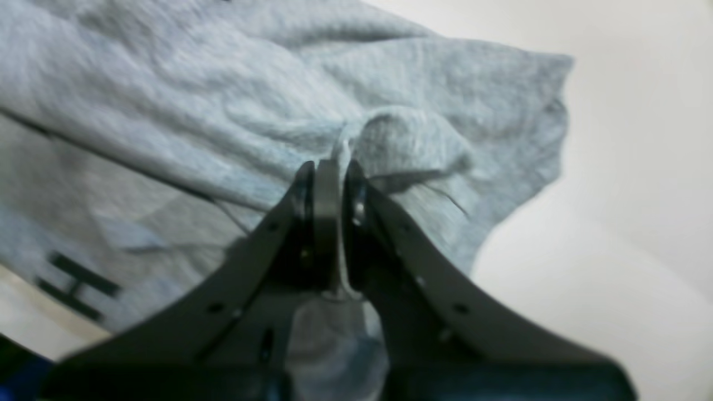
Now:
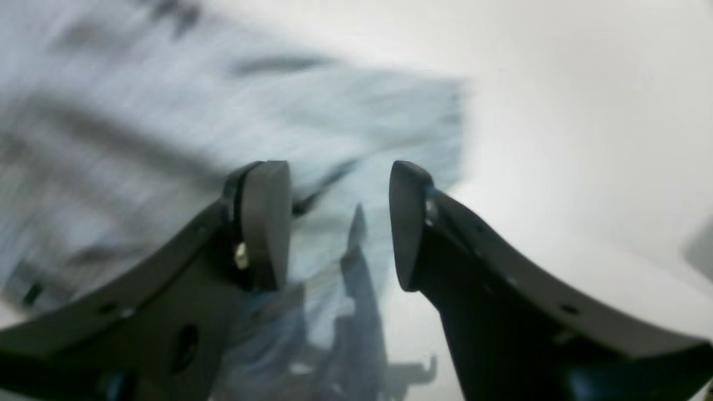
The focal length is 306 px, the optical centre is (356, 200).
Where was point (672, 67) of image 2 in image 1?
out of view
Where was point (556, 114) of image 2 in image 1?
[629, 125]
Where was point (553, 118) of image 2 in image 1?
[626, 130]
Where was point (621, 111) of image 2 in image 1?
[702, 127]
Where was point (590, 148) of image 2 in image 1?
[661, 168]
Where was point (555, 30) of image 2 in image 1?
[643, 26]
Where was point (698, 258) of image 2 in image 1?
out of view
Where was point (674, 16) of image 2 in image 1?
out of view
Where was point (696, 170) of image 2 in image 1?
out of view
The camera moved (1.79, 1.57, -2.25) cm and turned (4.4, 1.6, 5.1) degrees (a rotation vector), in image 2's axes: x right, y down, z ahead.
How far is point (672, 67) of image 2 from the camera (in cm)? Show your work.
Same point in image 1: out of view, so can't triangulate
Estimated depth ≈ 24.5 cm
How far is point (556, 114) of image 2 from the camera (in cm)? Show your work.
Same point in image 1: (629, 125)
Lens distortion: small
Without the rotation = (629, 125) rotated by (-4.4, -1.6, -5.1) degrees = (603, 128)
Shift in x = 603 − 556 = 47 px
Pixels from centre = 603 − 356 = 247 px
Depth = (focal length × move right − pixels from centre × move ahead) ÷ shift = (306 × 1.79 − 247 × (-2.25)) ÷ 47 = (547.74 − (-555.75)) ÷ 47 = 1103.49 ÷ 47 = 23.5 cm
